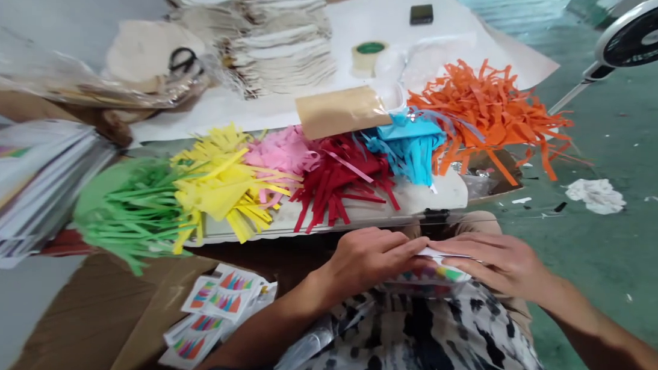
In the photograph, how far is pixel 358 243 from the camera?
21.0cm

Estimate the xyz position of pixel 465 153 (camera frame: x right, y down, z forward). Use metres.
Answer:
(0.264, -0.081, 0.323)

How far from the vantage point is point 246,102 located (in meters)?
0.598

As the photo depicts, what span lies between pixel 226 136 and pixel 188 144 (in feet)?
0.396

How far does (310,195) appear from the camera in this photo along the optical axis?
37.5 cm

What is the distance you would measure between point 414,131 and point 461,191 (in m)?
0.174

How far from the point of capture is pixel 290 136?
464 mm

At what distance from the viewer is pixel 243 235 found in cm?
38.1

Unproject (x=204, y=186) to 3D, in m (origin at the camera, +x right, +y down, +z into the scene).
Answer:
(-0.224, 0.005, 0.410)

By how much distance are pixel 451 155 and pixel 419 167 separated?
0.242 feet

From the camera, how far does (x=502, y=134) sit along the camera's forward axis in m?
0.306

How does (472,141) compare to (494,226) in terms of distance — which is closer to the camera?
(472,141)

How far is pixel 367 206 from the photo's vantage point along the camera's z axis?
343mm

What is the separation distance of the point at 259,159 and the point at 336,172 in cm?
16.1

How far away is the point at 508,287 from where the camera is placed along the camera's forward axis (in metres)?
0.167

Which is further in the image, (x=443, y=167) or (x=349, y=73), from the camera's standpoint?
(x=349, y=73)

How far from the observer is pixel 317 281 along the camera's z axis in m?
0.242

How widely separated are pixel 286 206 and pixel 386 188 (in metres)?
0.202

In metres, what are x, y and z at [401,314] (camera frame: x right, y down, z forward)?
(0.136, 0.323, 0.331)

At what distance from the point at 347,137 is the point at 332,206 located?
180mm

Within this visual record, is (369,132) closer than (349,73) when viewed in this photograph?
Yes
